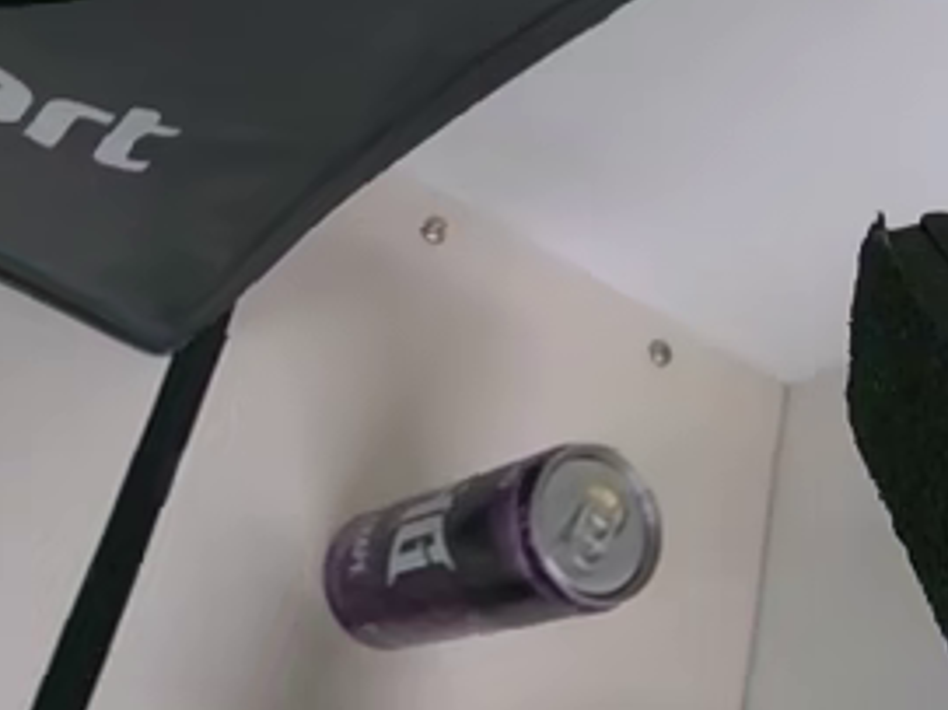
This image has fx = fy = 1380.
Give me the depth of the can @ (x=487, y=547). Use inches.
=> 18.4 inches
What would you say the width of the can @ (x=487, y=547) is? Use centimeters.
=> 5.4 centimeters
